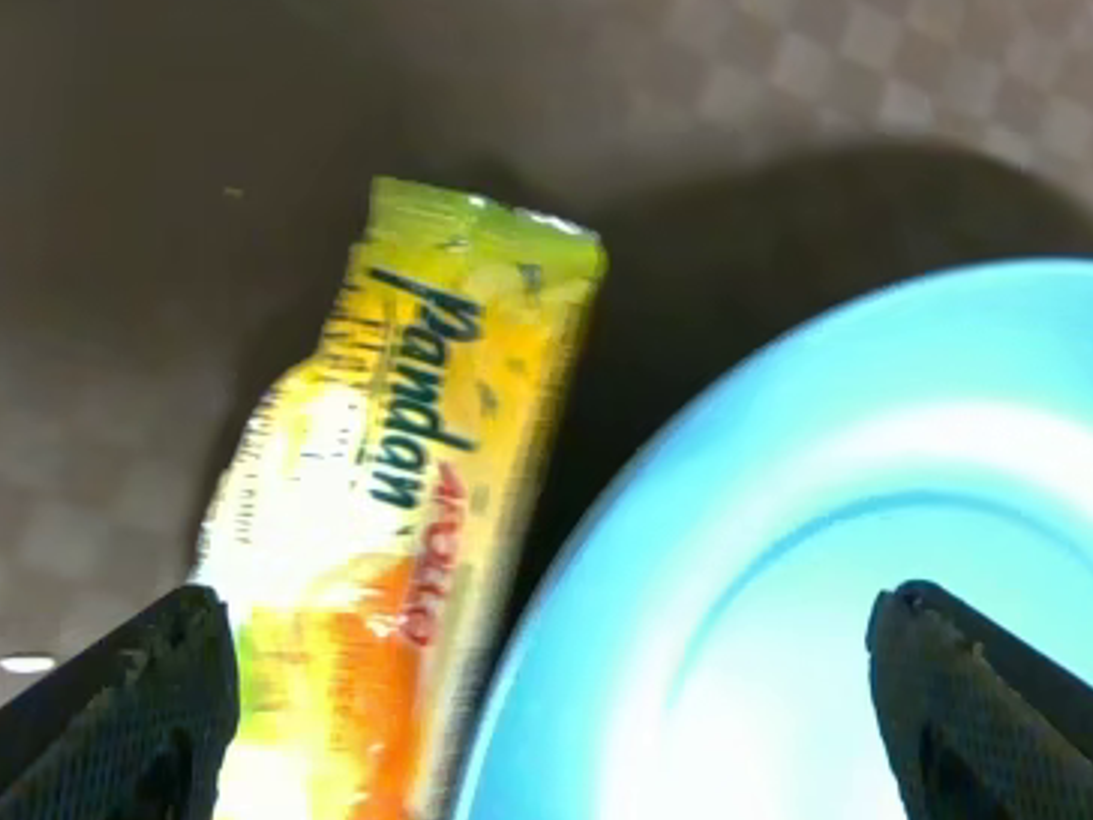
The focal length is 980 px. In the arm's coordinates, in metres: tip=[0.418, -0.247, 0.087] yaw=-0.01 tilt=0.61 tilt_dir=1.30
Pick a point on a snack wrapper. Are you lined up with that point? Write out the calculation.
Snack wrapper: at (364, 527)
Where the gripper would land, going straight down: (460, 539)
Offset right in the image: about -0.016 m
Offset up in the image: about 0.002 m
Image right, in the arm's axes = (cos(yaw), sin(yaw)) = (cos(-0.01), sin(-0.01)) = (1.000, -0.010)
Image up, in the arm's axes = (-sin(yaw), cos(yaw)) = (0.010, 1.000)
Move = offset right * image right + offset up * image up = -0.016 * (1.000, -0.010) + 0.002 * (0.010, 1.000) = (-0.016, 0.002) m
Target = tip + move = (0.418, -0.247) + (-0.016, 0.002) = (0.402, -0.245) m
Length of the move = sqrt((-0.016)^2 + 0.002^2) = 0.016 m
Lined up (within 0.02 m)? 0.016 < 0.02, so yes
